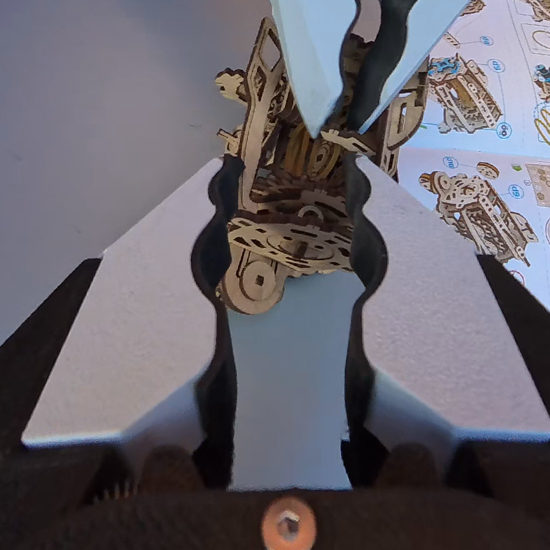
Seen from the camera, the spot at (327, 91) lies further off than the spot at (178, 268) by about 0.045 m.
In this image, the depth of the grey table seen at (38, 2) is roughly 0.232 m.
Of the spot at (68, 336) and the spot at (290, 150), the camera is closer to the spot at (68, 336).
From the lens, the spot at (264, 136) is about 0.159 m away.
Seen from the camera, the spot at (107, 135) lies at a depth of 0.220 m.
